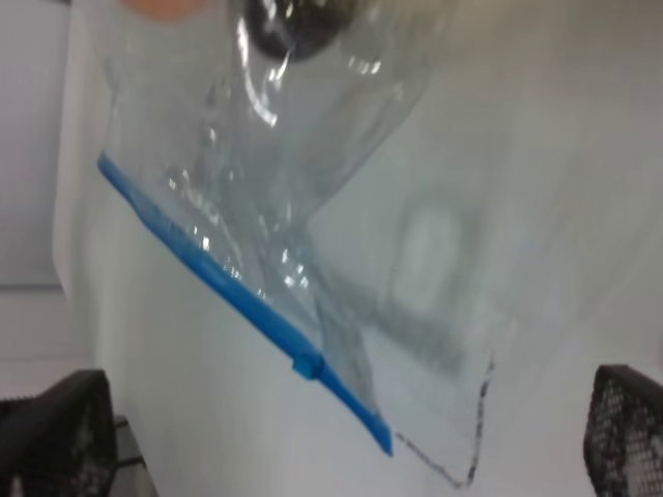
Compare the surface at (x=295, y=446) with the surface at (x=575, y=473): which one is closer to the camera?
The surface at (x=575, y=473), by the look of it.
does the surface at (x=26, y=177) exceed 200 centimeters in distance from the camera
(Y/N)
N
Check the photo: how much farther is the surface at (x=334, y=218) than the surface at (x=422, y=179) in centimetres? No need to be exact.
Close to 5 centimeters.
